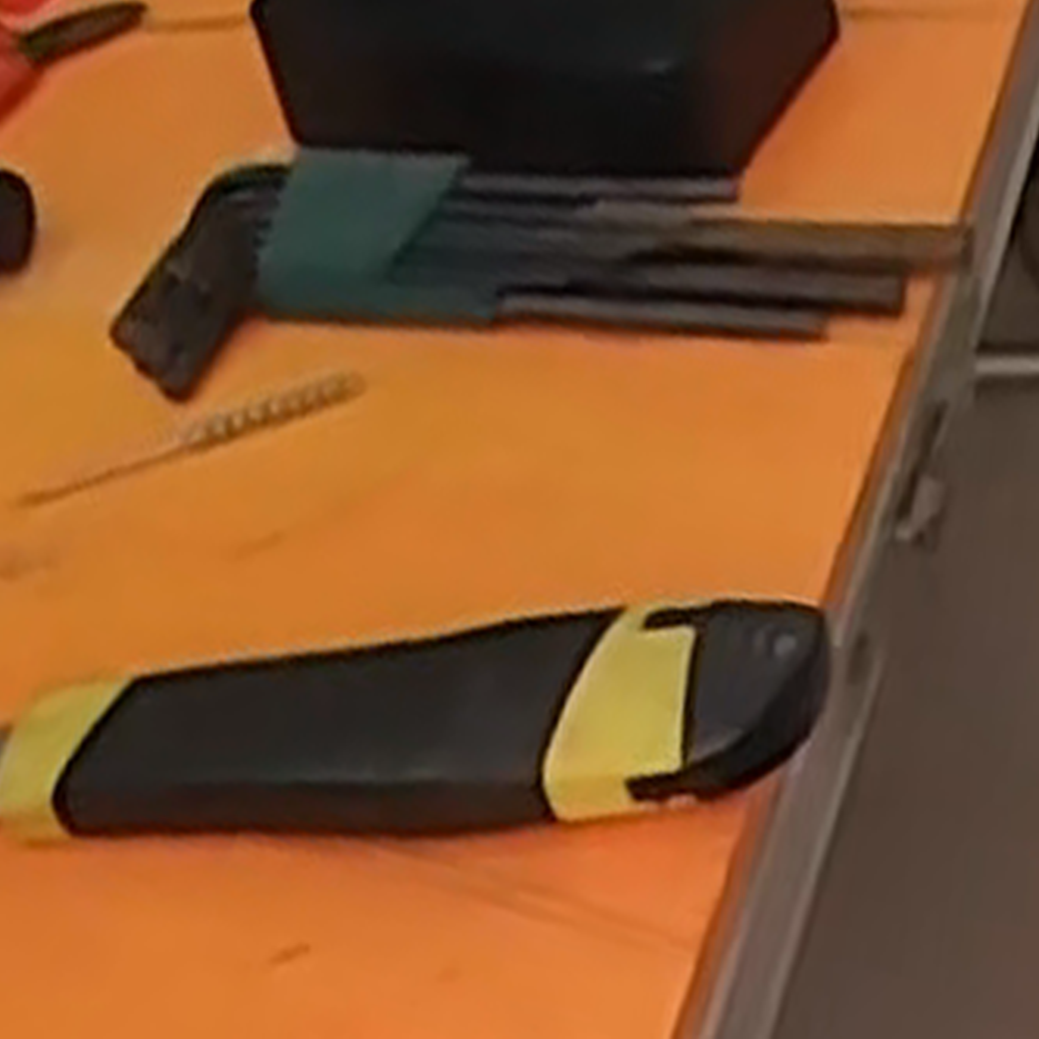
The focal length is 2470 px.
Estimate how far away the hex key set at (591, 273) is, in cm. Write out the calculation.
Endpoints: (113, 316), (968, 241)
Real size ≈ 18.7 cm
Size in pixels = √((968 − 113)² + (316 − 241)²) = 858 px
Distance from the camera = focal length × real size / size in pixels = 2470 × 18.7 / 858 = 53.8 cm
